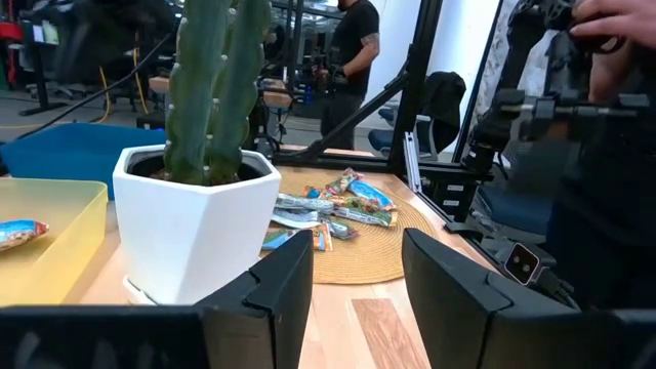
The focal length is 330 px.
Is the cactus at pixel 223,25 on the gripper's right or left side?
Left, no doubt.

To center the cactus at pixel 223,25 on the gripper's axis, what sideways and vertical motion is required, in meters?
Go 0.089 m to the left and 0.085 m up.

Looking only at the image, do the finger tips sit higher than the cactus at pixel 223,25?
No.

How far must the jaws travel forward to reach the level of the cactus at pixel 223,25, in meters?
The cactus at pixel 223,25 is 0.170 m ahead.

